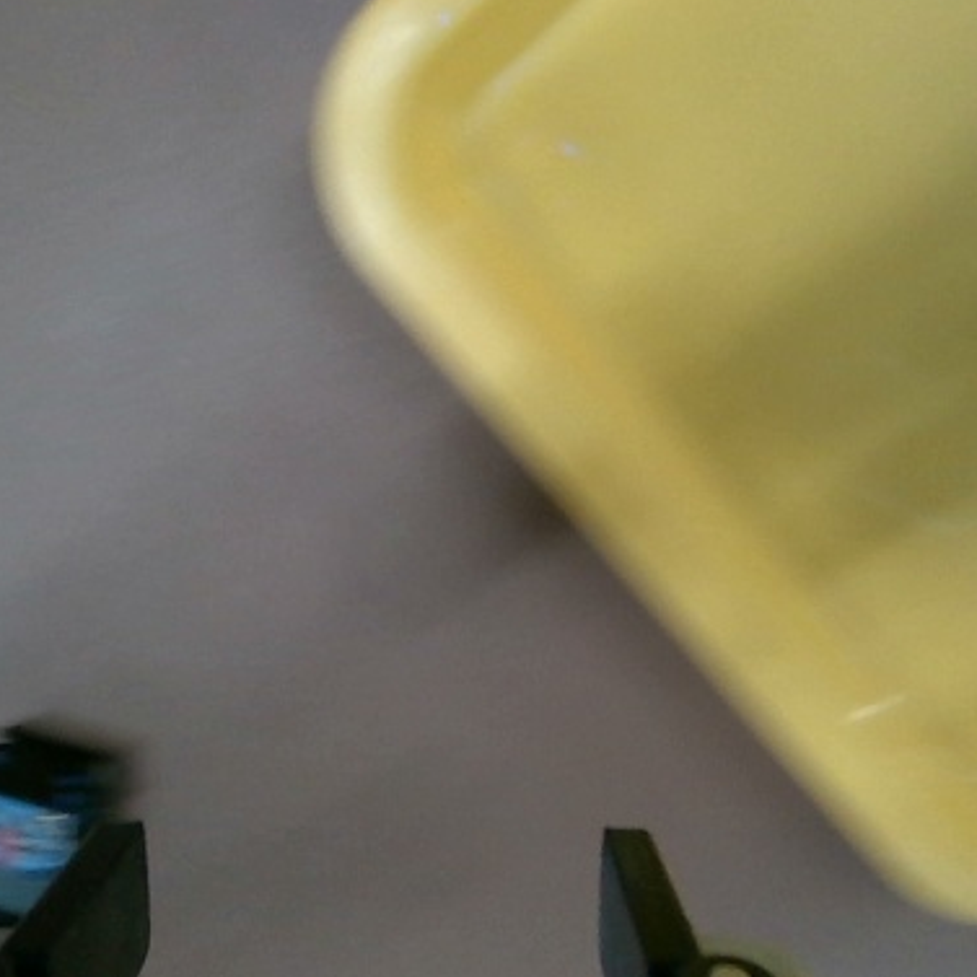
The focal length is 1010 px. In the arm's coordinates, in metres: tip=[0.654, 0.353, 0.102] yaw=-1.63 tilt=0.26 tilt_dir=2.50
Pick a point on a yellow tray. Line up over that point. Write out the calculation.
Yellow tray: at (783, 193)
Spot straight below the gripper: (458, 600)
Offset right in the picture: about 0.072 m
Offset up in the picture: about 0.102 m
Picture right, in the arm's axes = (cos(yaw), sin(yaw)) = (cos(-1.63), sin(-1.63)) = (-0.059, -0.998)
Picture up, in the arm's axes = (-sin(yaw), cos(yaw)) = (0.998, -0.059)
Move = offset right * picture right + offset up * picture up = 0.072 * (-0.059, -0.998) + 0.102 * (0.998, -0.059) = (0.098, -0.078) m
Goal = tip + move = (0.654, 0.353) + (0.098, -0.078) = (0.752, 0.275) m
Length of the move = sqrt(0.098^2 + (-0.078)^2) = 0.125 m
Lined up before moving (within 0.02 m)? 0.125 >= 0.02, so no
